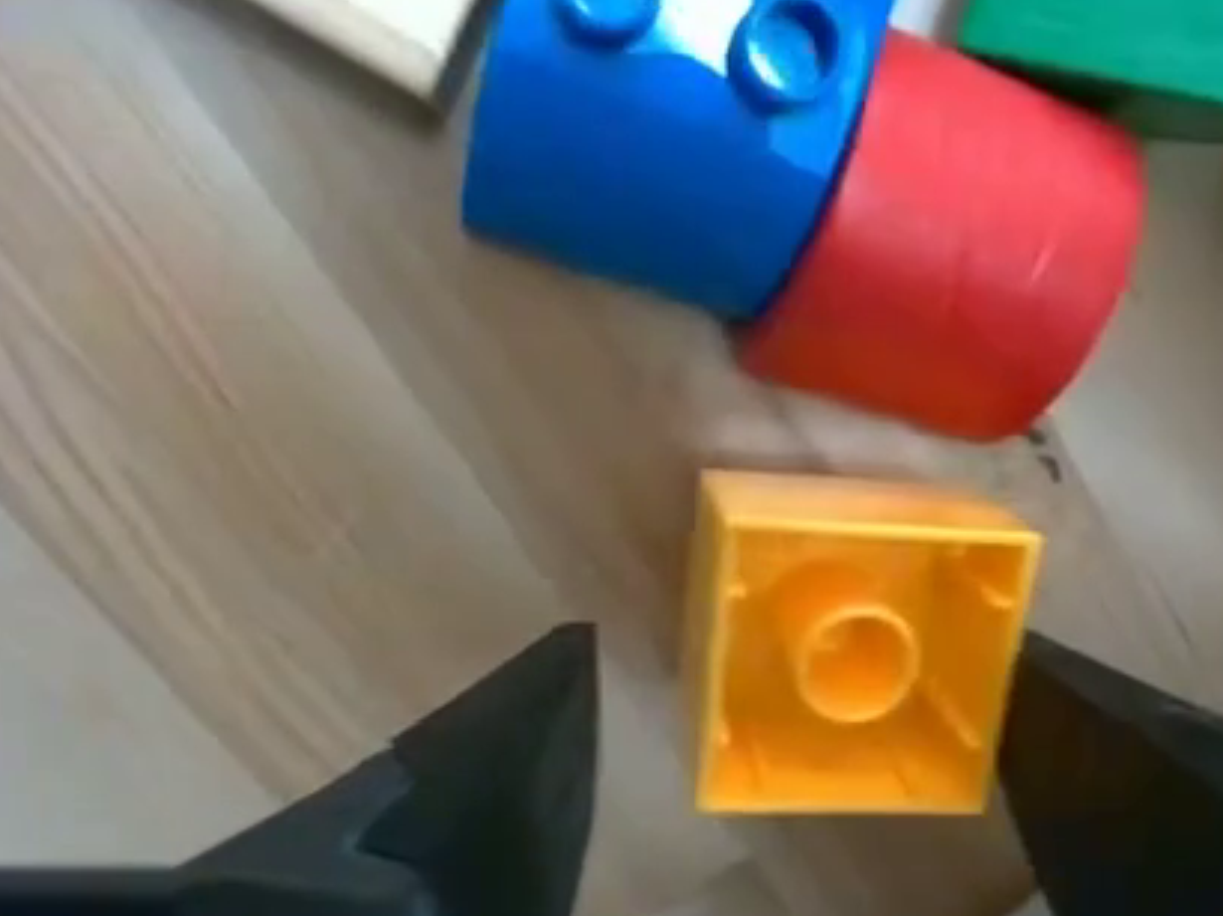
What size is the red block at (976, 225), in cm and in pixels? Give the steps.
True span ~ 3.4 cm
Opposite edges: (885, 414), (1042, 92)
Span in pixels = sqrt((1042 - 885)**2 + (414 - 92)**2) = 358 px
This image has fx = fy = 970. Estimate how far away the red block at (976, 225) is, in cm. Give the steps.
Distance = focal length * true span / span in pixels = 970 * 3.4 / 358 = 9.2 cm
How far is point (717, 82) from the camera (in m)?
0.082
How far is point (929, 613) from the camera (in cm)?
9.9
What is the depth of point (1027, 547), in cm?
9.1
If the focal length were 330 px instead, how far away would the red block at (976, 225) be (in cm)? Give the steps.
Distance = focal length * true span / span in pixels = 330 * 3.4 / 358 = 3.1 cm
